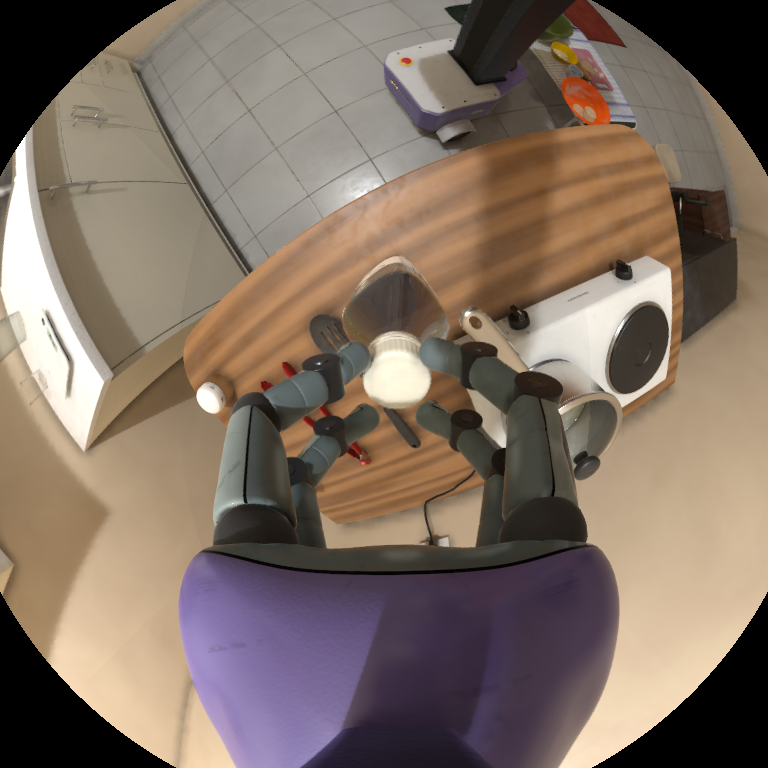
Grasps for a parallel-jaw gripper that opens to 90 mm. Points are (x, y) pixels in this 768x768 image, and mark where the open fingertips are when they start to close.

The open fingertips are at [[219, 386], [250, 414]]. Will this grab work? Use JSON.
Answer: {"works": false, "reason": "finger_hits_object"}

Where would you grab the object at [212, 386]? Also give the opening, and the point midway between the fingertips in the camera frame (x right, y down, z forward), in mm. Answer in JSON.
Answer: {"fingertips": [[201, 378], [229, 406]], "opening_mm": 81, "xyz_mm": [-334, 18, 448]}

